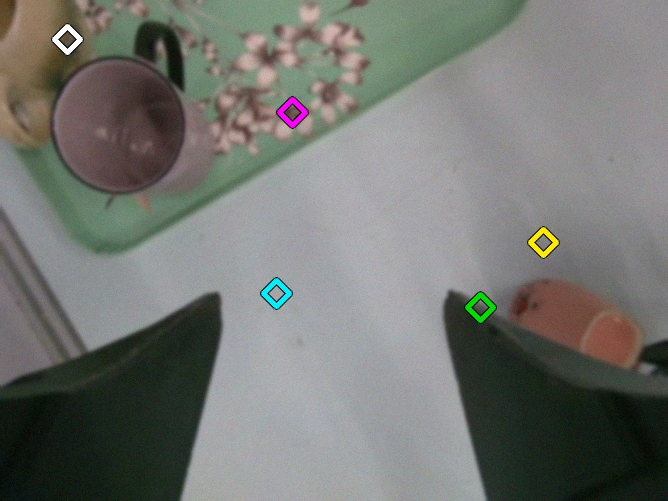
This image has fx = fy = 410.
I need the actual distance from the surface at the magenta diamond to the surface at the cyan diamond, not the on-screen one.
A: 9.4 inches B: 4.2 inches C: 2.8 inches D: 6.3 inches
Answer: D: 6.3 inches
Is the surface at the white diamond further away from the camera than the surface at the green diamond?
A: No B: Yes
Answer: B: Yes
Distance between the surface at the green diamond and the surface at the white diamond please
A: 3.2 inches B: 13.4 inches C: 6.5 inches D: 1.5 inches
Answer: B: 13.4 inches
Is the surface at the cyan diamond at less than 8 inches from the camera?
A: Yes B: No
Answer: B: No
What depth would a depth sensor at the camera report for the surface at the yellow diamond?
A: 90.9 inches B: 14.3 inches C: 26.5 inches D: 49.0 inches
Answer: B: 14.3 inches
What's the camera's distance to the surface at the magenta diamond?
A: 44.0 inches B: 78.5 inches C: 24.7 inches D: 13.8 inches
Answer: D: 13.8 inches
